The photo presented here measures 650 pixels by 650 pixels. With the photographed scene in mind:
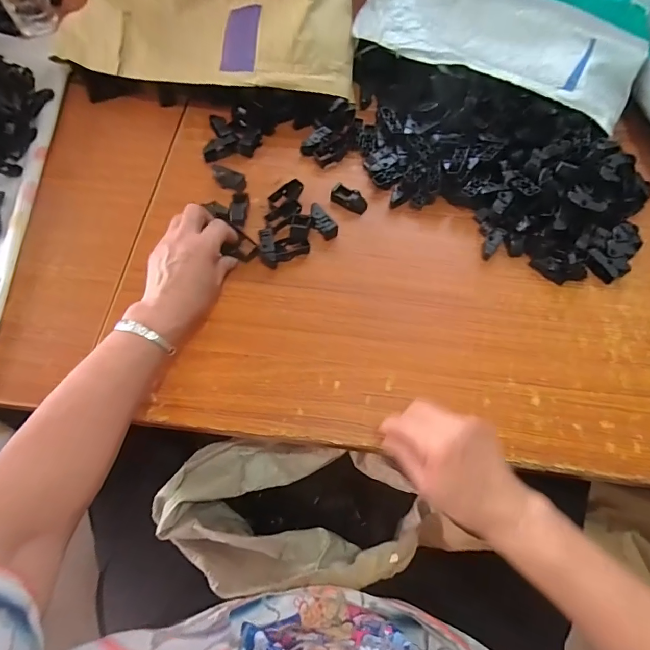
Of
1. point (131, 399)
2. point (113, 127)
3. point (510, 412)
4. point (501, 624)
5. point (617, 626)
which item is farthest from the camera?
point (113, 127)

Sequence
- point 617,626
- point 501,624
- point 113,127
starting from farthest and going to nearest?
point 113,127 → point 501,624 → point 617,626

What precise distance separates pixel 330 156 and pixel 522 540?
506mm

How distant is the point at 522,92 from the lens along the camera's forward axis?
56.8cm

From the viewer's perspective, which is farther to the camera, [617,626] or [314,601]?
[314,601]

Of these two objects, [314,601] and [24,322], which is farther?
[24,322]

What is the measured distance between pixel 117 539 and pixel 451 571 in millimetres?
423

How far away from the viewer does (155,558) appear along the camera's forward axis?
47.2 centimetres

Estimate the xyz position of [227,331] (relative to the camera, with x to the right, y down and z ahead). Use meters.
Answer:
(-0.115, 0.008, 0.481)

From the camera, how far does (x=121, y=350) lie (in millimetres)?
374

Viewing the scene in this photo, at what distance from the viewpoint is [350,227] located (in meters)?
0.55

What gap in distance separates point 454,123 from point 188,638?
25.49 inches

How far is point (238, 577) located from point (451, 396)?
32.3 cm

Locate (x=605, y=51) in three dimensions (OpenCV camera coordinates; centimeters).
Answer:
(37.1, -36.2, 54.0)

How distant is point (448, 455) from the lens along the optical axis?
1.078 feet

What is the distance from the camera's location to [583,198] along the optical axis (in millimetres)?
496

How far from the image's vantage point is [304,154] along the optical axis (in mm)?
580

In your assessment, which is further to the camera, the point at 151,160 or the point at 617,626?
the point at 151,160

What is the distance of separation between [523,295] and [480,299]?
0.05 m

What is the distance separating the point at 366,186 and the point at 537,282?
0.850ft

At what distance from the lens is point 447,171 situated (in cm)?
52.2

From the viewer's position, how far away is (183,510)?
0.48 metres

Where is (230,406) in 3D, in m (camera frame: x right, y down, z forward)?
(-0.104, 0.089, 0.446)
